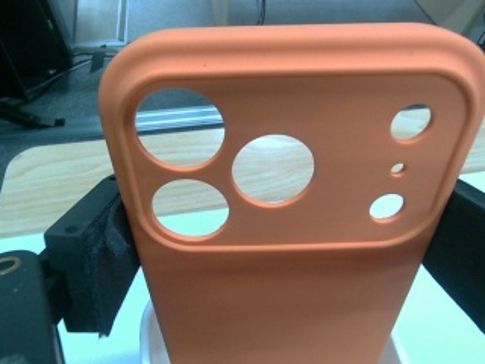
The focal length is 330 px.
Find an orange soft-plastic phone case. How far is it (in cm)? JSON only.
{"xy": [300, 228], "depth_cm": 8.0}
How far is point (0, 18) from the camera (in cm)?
106.3
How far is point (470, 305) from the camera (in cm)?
7.5
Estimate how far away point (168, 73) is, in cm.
6.0
